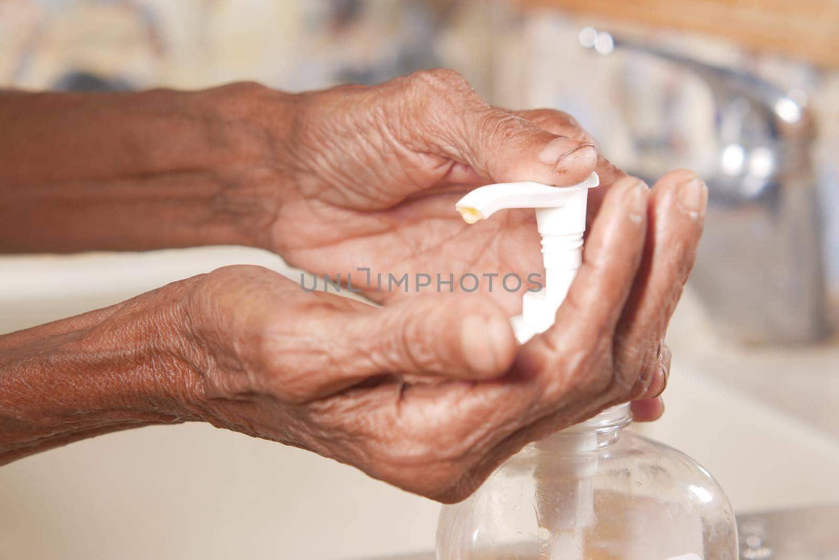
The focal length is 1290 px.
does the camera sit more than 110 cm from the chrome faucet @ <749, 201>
nope
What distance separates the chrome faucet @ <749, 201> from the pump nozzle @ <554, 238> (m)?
0.269 m
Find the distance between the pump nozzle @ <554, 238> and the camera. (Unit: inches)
14.0 in
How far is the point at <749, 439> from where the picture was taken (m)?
0.554 m
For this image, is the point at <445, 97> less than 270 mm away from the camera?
nope
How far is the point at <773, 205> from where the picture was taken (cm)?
59.3 cm
